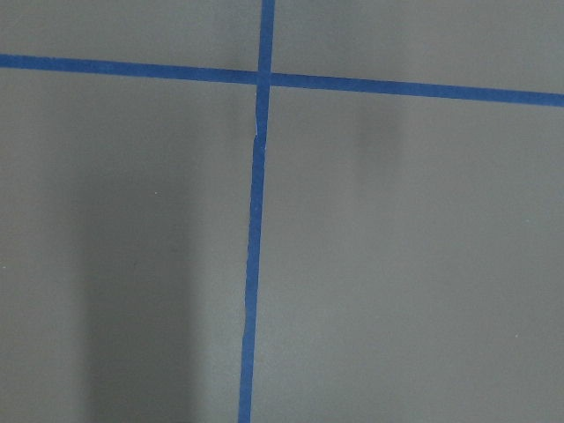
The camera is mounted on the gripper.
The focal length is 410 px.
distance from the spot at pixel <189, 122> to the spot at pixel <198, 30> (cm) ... 7.0
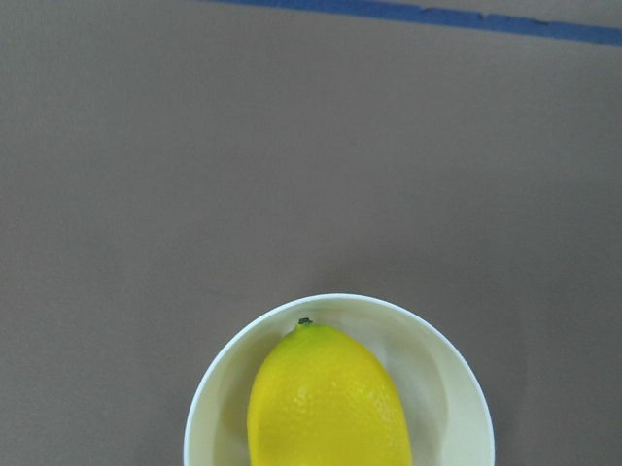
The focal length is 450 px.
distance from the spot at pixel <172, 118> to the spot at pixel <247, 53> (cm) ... 5.0
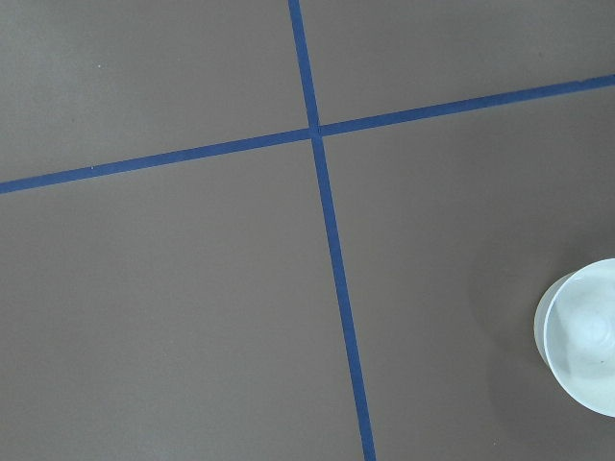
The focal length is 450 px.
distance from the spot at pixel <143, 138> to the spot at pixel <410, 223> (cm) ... 25.1
